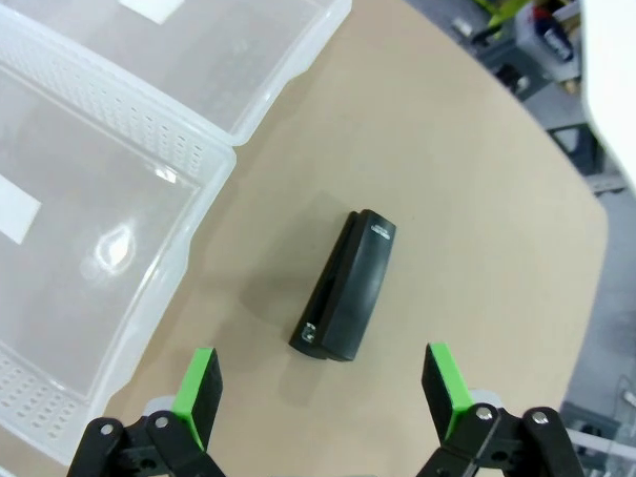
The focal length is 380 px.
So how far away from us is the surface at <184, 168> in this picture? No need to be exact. ~10 in
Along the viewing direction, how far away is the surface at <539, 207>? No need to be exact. ~16 in
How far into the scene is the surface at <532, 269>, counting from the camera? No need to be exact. ~15 in
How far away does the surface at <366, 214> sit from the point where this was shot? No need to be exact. ~11 in
